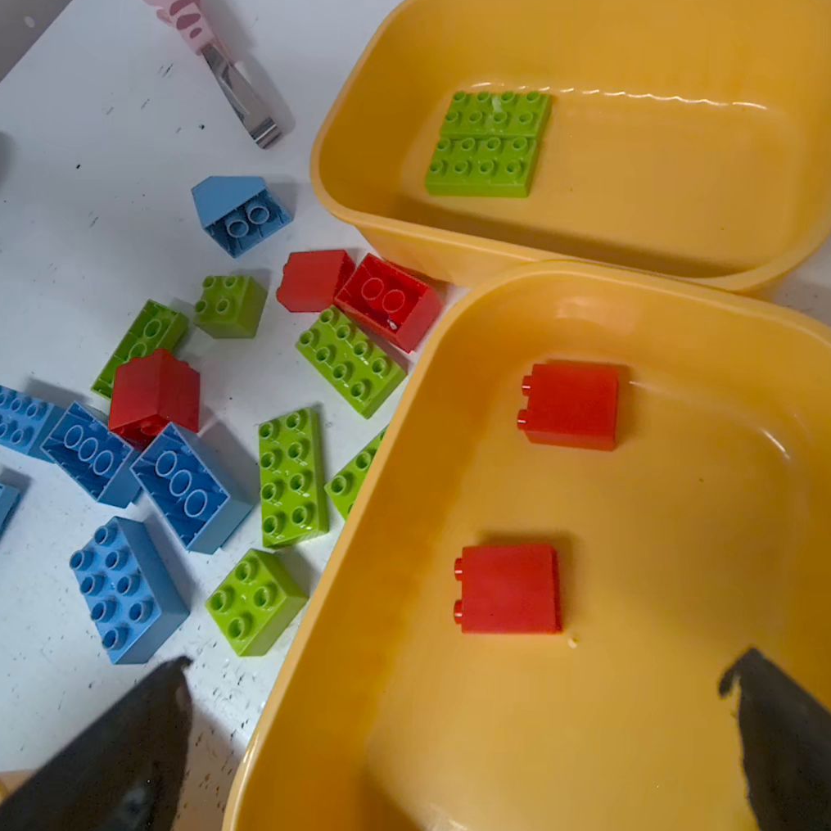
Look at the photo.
In a coordinate system for this image where y increases upward, would the square green brick located at (231, 304) get a higher y value than the blue brick located at (121, 573)?
1. yes
2. no
=> 1
Sorting by position in the frame with the highest in the image listed first, which of the green lego located at (258, 600) or the square green brick located at (231, 304) comes first?
1. the square green brick
2. the green lego
=> 1
If the blue brick located at (121, 573)'s image x-coordinate (increasing rightward) were mistakenly reported using the green lego located at (258, 600)'s, would the value be too small or too large?
1. too large
2. too small
=> 1
Would the blue brick located at (121, 573) be in the half of this photo touching the neighbouring image if the neighbour went on the right?
1. no
2. yes
=> 1
